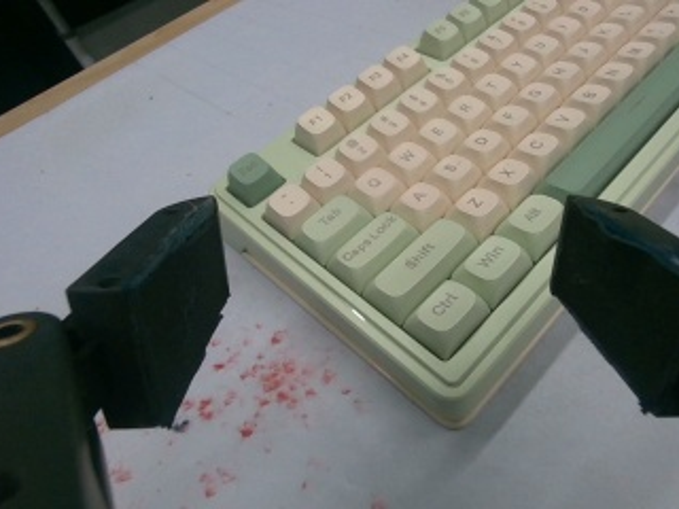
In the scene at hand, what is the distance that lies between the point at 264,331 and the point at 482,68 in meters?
0.153

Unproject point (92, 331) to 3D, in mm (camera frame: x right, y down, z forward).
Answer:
(-39, 12, 74)

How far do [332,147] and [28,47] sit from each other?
63.37 inches

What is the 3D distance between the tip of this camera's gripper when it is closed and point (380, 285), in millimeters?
45

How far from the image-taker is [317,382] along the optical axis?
0.167 meters

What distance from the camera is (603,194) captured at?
0.160 meters

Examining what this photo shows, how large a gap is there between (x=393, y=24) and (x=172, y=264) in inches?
11.91

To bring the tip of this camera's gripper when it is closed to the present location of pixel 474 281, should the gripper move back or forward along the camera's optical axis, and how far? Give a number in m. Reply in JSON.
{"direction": "forward", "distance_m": 0.037}

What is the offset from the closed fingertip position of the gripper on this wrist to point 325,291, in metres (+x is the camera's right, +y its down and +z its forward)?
(-0.016, 0.017, 0.055)

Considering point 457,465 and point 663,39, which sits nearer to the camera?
point 457,465

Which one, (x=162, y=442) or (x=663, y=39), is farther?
(x=663, y=39)

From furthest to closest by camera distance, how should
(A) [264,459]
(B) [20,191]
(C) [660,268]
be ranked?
(B) [20,191] → (A) [264,459] → (C) [660,268]

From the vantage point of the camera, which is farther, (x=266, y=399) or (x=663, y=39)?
(x=663, y=39)

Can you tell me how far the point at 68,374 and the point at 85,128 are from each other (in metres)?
0.327

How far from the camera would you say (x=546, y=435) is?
136 mm

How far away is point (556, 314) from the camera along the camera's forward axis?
15.4 cm

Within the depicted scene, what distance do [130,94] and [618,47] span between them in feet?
1.067

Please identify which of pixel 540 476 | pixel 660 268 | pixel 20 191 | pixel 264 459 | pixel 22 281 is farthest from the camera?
pixel 20 191

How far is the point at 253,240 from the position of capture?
18.5cm

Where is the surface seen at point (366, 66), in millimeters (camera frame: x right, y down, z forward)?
(18, -123, 301)

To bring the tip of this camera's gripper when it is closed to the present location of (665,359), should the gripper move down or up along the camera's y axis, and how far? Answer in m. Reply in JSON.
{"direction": "down", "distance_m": 0.022}

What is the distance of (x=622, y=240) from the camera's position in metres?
0.081

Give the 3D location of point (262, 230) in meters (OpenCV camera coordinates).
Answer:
(-0.030, -0.010, 0.184)

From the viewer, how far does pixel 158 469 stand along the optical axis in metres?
0.161

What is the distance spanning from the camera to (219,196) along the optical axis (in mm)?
202

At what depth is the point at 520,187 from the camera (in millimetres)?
163

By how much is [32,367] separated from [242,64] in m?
0.320
